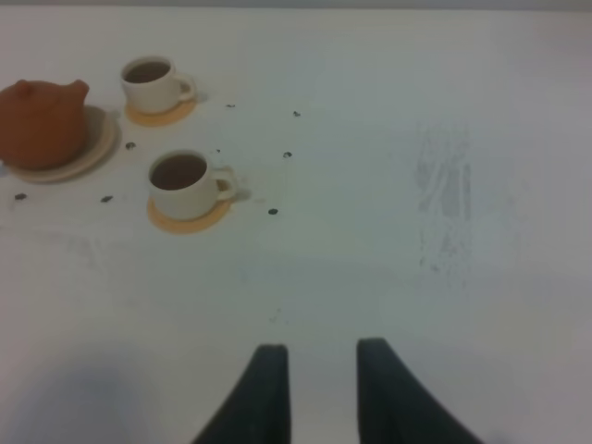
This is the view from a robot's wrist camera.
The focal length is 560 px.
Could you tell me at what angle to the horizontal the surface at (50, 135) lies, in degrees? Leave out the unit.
81
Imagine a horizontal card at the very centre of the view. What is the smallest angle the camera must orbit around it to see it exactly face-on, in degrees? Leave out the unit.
42
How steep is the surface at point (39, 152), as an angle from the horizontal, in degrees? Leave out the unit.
90
